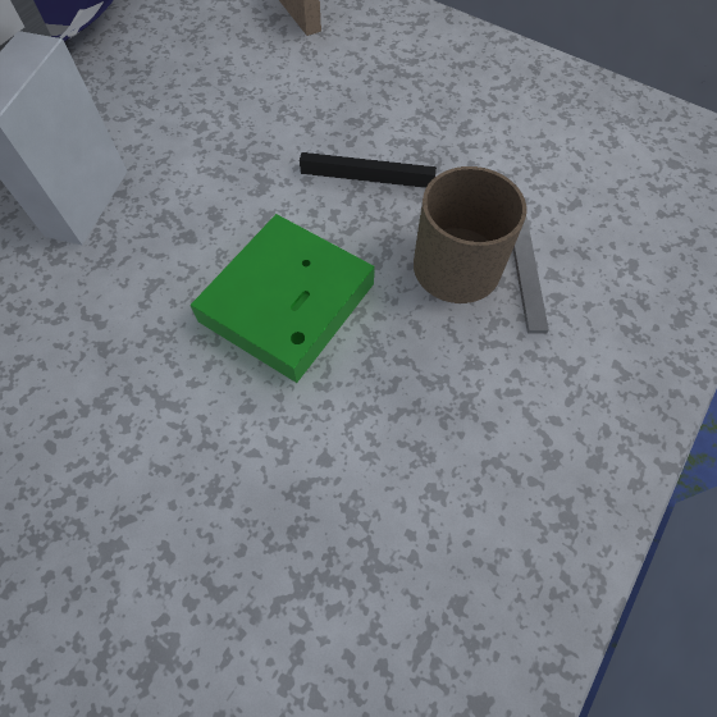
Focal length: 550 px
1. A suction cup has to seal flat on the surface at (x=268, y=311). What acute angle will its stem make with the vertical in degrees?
0
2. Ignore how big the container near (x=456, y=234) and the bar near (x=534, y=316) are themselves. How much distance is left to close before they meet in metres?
0.010
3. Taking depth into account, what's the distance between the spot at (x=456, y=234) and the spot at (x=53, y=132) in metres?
0.268
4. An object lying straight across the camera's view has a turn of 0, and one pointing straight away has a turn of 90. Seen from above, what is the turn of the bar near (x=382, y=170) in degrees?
8
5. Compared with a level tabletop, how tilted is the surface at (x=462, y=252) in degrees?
90
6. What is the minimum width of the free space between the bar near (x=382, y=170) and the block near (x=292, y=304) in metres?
0.060
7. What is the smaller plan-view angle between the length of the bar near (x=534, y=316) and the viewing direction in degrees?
1
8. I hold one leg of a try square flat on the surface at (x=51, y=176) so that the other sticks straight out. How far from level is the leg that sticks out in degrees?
0
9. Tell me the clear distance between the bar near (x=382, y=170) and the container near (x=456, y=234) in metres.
0.043
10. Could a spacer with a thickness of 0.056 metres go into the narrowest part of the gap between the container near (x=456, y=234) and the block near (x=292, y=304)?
No
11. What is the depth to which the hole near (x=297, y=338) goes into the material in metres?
0.009
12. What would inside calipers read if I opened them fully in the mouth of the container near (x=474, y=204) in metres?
0.057
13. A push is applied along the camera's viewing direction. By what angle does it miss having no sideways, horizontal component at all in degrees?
27
